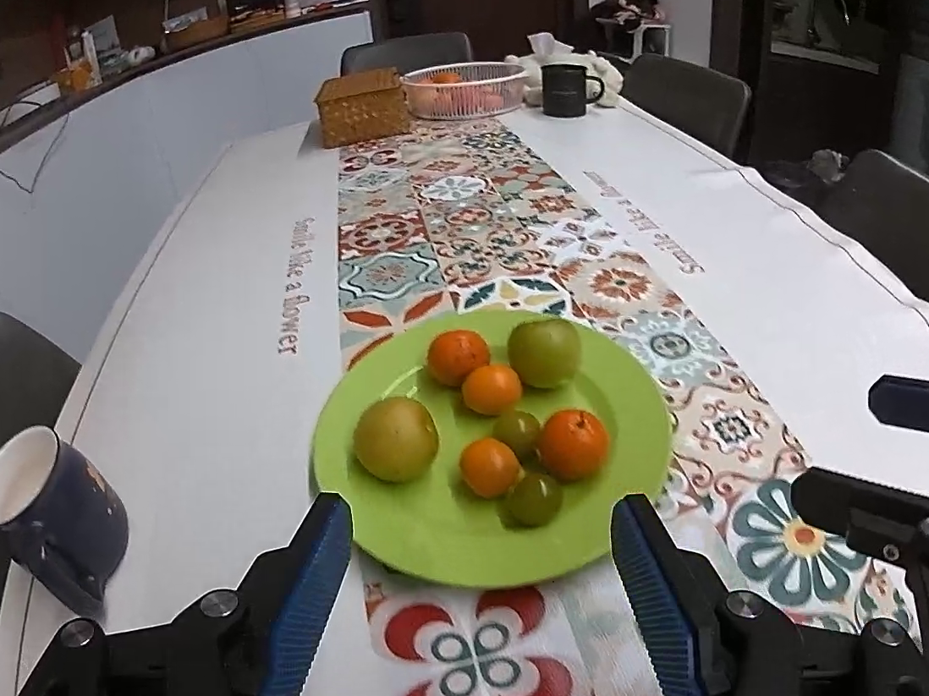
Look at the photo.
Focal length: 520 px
- object width the big orange at column 574, row 439 (mm): 39
- the green plate at column 428, row 527 or the wicker box at column 358, row 106 in front: green plate
